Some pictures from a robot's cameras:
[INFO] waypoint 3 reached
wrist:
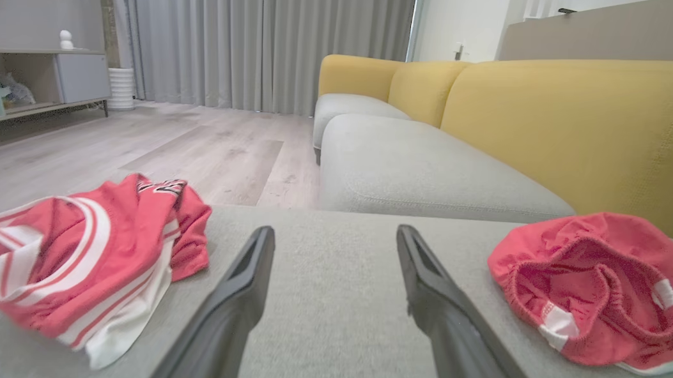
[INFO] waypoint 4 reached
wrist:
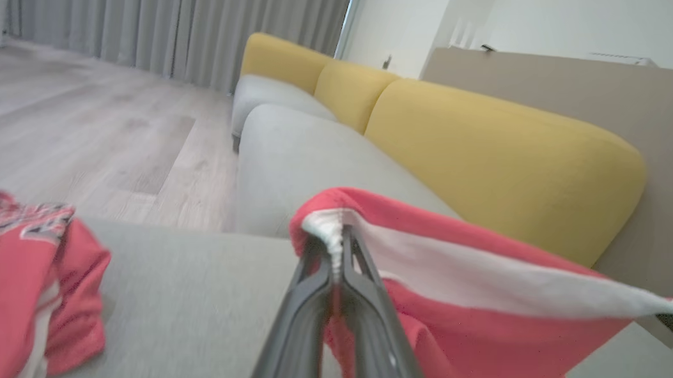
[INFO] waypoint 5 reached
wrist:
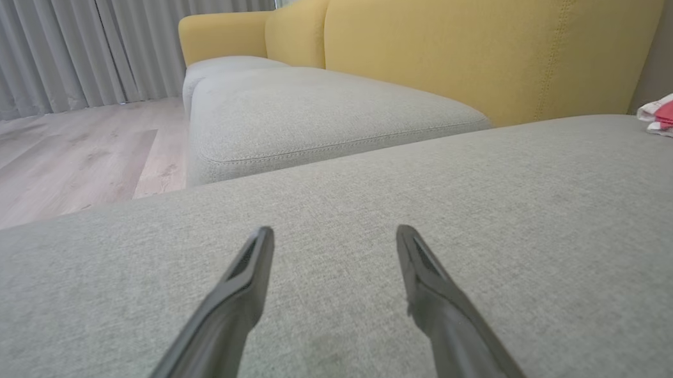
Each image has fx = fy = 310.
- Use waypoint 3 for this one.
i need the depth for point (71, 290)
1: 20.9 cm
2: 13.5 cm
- 1: 20.9 cm
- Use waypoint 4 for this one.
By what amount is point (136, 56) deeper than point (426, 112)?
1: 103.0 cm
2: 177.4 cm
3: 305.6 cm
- 2: 177.4 cm
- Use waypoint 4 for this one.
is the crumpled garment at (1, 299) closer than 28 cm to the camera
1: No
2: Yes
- 2: Yes
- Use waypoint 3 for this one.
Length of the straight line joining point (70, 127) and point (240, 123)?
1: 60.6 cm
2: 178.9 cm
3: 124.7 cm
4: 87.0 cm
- 3: 124.7 cm
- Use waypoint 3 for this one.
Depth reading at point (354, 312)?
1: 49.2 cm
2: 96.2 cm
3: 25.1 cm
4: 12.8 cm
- 3: 25.1 cm
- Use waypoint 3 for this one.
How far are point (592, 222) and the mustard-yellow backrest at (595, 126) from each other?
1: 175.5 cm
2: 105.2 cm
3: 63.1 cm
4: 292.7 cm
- 3: 63.1 cm
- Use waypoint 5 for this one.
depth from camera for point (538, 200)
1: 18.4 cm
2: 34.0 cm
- 1: 18.4 cm
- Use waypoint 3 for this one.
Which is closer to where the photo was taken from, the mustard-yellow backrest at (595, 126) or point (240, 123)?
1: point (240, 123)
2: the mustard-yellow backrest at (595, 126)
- 2: the mustard-yellow backrest at (595, 126)
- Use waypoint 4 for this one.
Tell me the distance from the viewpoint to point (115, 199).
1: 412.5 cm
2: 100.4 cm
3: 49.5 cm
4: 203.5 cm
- 2: 100.4 cm
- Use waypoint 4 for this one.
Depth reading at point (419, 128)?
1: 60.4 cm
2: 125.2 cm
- 2: 125.2 cm
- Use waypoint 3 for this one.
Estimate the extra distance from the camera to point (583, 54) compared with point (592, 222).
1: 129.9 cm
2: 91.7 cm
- 2: 91.7 cm
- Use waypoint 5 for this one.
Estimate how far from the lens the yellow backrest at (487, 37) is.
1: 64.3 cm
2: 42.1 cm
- 1: 64.3 cm
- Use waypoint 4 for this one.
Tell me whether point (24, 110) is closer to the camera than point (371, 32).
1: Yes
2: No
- 1: Yes
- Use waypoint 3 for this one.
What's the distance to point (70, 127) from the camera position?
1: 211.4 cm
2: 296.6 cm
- 1: 211.4 cm
